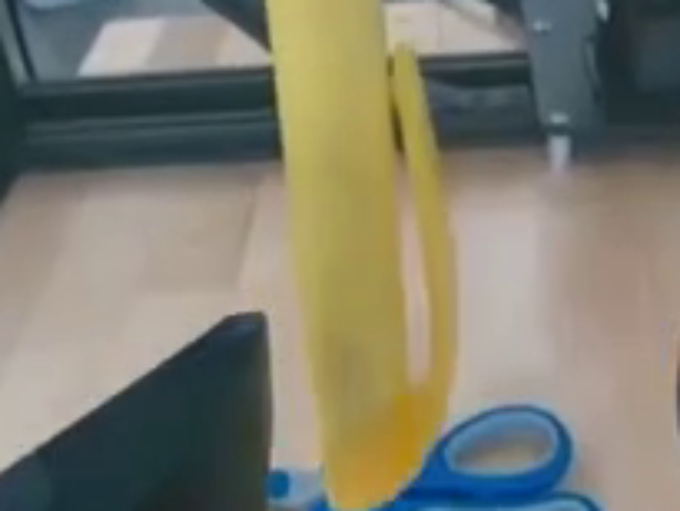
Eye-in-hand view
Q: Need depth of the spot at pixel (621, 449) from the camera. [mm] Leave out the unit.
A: 395
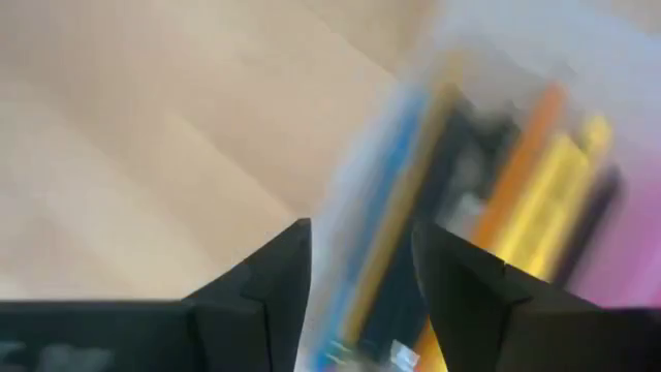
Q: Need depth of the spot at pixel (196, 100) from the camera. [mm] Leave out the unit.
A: 192
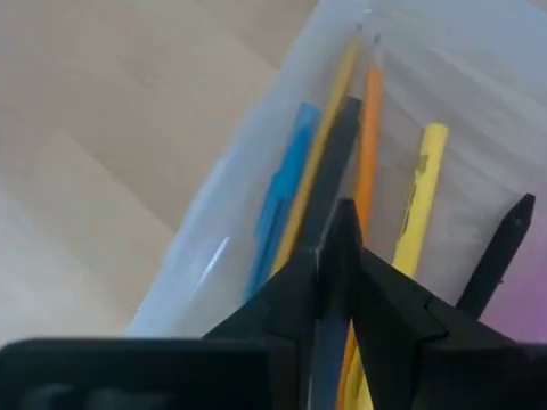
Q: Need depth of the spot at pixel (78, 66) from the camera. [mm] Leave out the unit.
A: 195
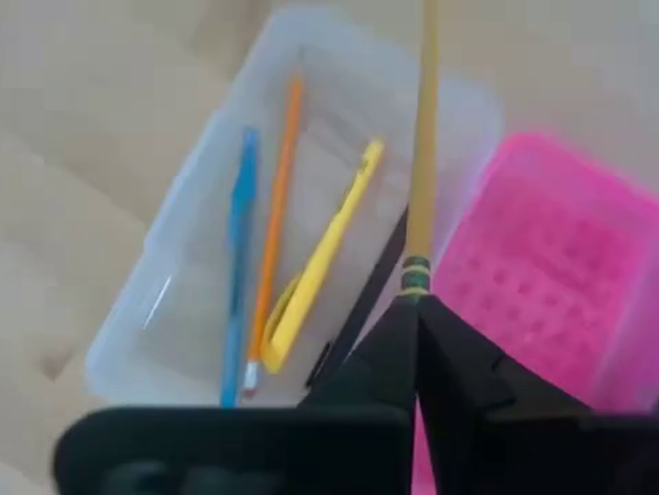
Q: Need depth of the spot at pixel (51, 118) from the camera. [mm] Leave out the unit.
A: 256
